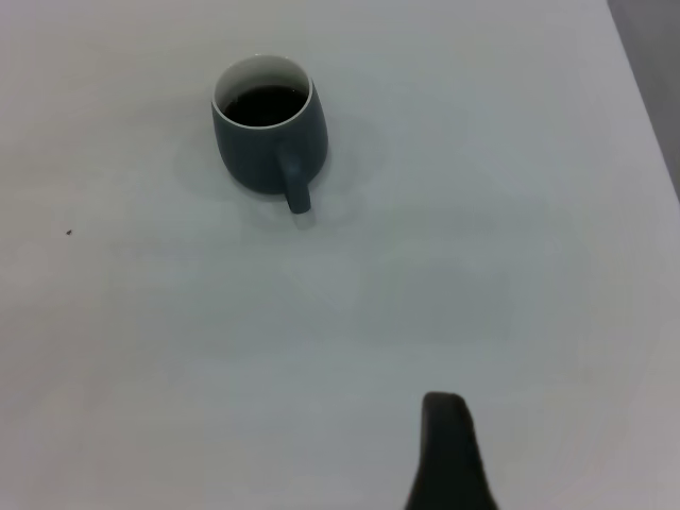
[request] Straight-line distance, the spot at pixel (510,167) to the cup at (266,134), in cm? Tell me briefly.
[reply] ~23.1 cm
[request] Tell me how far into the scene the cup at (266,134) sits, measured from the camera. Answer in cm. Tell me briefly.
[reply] I'd estimate 50.9 cm.
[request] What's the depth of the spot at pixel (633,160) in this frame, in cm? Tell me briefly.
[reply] Estimated at 59.7 cm.
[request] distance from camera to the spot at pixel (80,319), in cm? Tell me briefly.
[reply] 51.8 cm or so.
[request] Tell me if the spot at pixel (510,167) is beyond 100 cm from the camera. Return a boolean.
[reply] False
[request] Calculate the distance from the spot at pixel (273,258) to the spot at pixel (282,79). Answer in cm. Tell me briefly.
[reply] Around 15.9 cm, point to point.
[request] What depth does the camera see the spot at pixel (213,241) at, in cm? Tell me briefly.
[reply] I'd say 55.4 cm.
